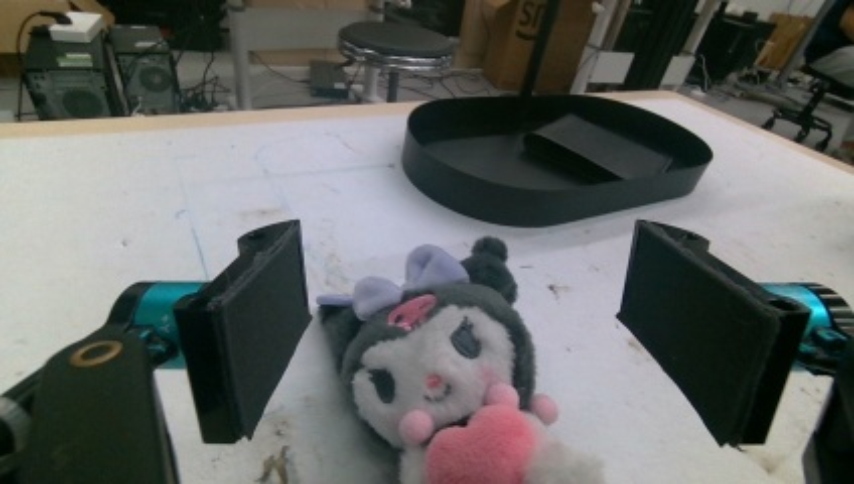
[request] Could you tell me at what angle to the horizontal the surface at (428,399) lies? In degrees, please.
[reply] 38
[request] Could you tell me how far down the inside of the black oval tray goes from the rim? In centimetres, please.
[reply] 1.9
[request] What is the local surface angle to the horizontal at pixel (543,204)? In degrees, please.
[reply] 88
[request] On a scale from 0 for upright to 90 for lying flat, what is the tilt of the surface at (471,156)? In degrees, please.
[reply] 88
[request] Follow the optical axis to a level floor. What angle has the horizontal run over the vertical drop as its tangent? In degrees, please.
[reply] 53
